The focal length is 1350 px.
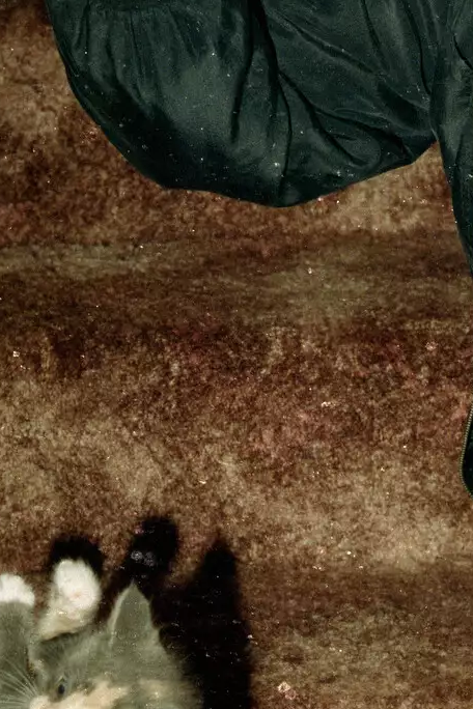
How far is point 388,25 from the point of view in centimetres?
101

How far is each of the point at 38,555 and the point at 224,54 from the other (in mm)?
630

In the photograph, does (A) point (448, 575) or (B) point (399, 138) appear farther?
(A) point (448, 575)

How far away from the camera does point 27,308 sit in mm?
1359

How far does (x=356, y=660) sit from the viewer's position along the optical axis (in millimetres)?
1251

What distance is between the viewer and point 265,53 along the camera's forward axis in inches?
38.4

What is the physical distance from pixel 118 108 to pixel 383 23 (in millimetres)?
210

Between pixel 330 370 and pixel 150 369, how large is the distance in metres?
0.18

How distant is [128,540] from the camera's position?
1380 mm

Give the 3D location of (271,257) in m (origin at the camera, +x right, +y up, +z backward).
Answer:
(0.04, 0.11, -1.53)

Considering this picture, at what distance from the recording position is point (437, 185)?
155cm

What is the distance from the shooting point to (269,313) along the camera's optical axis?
1.35m

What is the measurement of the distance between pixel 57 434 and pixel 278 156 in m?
0.47

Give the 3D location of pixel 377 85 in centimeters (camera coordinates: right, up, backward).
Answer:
(11, 20, -103)

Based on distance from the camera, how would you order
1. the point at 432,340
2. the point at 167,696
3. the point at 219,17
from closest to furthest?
1. the point at 219,17
2. the point at 167,696
3. the point at 432,340

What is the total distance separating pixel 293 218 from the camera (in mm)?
1547

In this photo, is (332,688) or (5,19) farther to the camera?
(5,19)

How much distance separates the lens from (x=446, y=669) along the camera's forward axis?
4.02 ft

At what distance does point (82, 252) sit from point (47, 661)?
1.68ft

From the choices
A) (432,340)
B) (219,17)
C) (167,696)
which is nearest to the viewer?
(219,17)

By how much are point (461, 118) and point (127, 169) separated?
57 cm

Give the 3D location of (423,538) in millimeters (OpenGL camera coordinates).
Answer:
(194, -191, -1381)

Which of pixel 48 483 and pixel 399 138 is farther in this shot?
pixel 48 483
